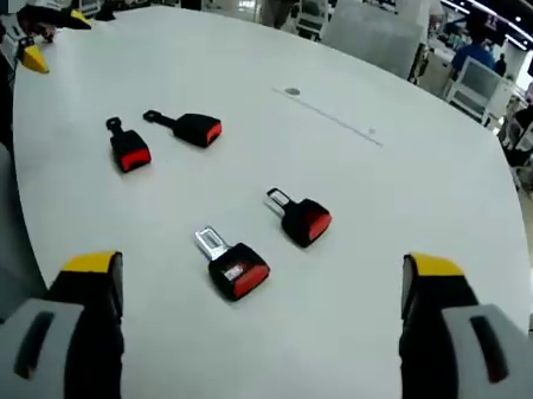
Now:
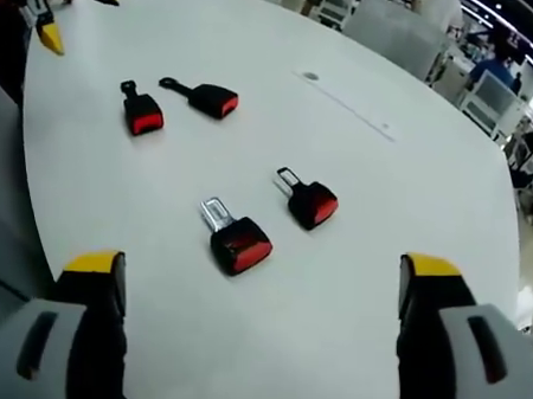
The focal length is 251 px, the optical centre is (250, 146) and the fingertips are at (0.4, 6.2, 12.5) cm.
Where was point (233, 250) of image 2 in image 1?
[231, 276]
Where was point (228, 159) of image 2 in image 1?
[217, 186]
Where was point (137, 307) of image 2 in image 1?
[142, 335]
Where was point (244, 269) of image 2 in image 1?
[244, 294]
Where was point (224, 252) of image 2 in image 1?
[223, 279]
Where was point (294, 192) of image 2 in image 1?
[286, 211]
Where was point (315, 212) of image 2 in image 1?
[309, 229]
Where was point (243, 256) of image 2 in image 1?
[241, 281]
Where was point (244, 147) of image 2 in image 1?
[232, 172]
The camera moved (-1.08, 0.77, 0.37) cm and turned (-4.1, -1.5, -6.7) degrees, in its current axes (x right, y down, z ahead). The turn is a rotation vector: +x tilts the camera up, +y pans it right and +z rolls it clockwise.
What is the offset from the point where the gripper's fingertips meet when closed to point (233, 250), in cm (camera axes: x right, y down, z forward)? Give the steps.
Same point in image 1: (231, 276)
Lens distortion: too large to triangulate
Depth by eye ≈ 22.0 cm
Right of the camera ≈ -1.6 cm
Down from the camera ≈ 9.7 cm
From the fingertips = (right, down, depth) - fingertips = (-1.6, 9.7, 22.0) - (0.4, 6.2, 12.5) = (-2.0, 3.5, 9.5) cm
Between the fingers? no
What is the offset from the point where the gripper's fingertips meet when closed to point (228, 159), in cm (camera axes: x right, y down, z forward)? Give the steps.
Same point in image 1: (217, 186)
Lens distortion: small
Corrected for the turn = (217, 186) rotated by (4.1, 1.5, 6.7) degrees = (221, 164)
Parallax in x = 221 - 228 = -7 px, too small to triangulate
Depth by eye ≈ 33.5 cm
Right of the camera = (x - centre x) · depth / focal length = (228 - 250) · 33.5 / 251 = -2.9 cm
Down from the camera = (y - centre y) · depth / focal length = (159 - 146) · 33.5 / 251 = 1.7 cm
From the fingertips = (right, down, depth) - fingertips = (-2.9, 1.7, 33.5) - (0.4, 6.2, 12.5) = (-3.3, -4.5, 21.0) cm
Between the fingers? no
